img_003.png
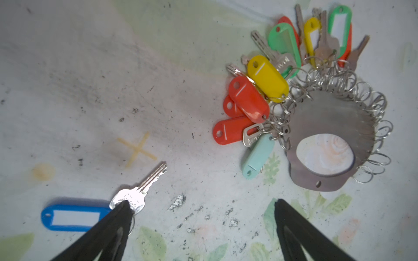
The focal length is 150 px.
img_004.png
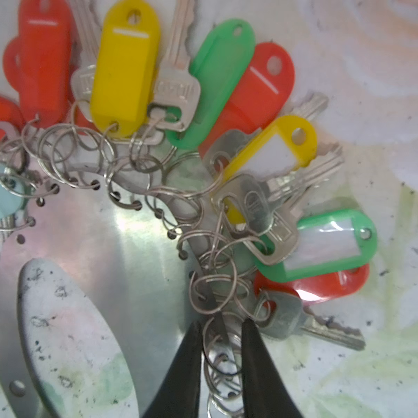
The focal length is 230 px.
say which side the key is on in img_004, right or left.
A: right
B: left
A: right
